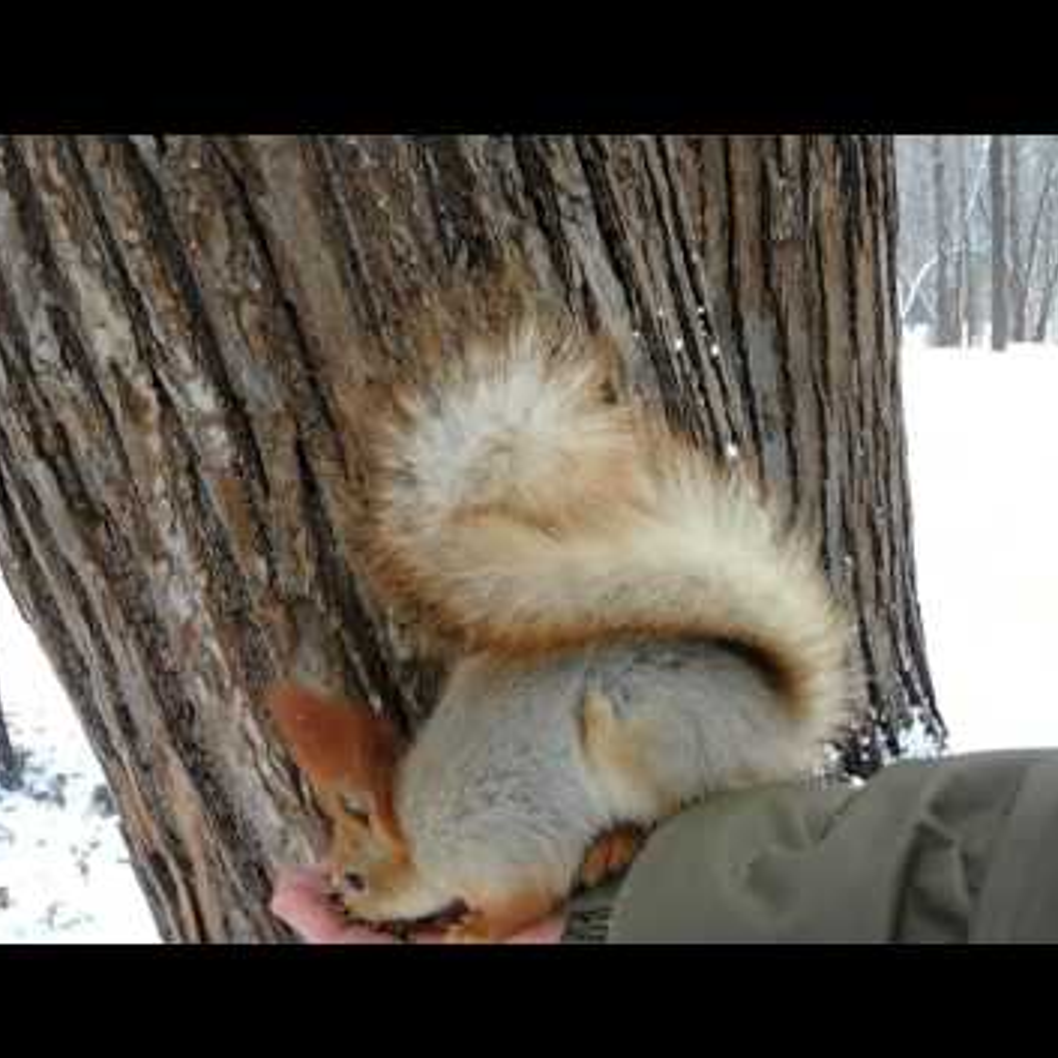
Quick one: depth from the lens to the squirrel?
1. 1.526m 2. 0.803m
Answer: 2. 0.803m
